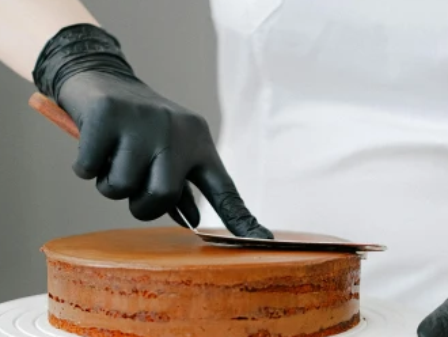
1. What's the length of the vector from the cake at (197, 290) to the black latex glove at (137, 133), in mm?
My estimate is 166 mm.
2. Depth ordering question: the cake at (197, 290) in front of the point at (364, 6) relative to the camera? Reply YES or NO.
YES
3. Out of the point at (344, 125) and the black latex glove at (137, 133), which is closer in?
It's the black latex glove at (137, 133).
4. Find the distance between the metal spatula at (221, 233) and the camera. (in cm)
That's 125.4 cm.
